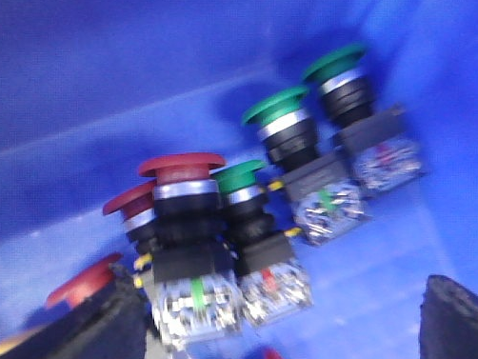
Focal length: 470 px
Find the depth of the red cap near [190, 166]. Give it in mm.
199 millimetres

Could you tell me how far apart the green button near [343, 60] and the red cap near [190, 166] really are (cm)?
9.8 centimetres

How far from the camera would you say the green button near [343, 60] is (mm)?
238 millimetres

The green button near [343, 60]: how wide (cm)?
1.1 centimetres

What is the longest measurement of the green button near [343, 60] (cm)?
3.5 centimetres

